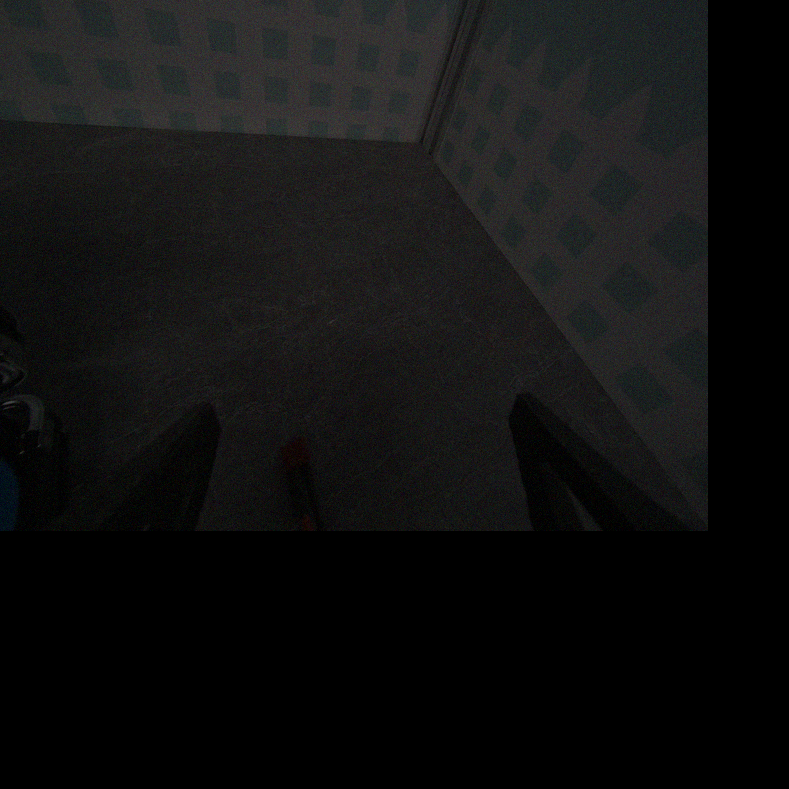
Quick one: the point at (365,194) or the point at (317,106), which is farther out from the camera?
the point at (317,106)
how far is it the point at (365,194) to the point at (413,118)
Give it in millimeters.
around 194 mm
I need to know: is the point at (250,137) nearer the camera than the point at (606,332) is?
nope
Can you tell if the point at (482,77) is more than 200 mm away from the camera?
yep
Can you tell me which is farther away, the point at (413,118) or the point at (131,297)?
the point at (413,118)
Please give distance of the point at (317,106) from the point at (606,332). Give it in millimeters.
around 460 mm
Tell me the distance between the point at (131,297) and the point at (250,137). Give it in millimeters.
around 279 mm
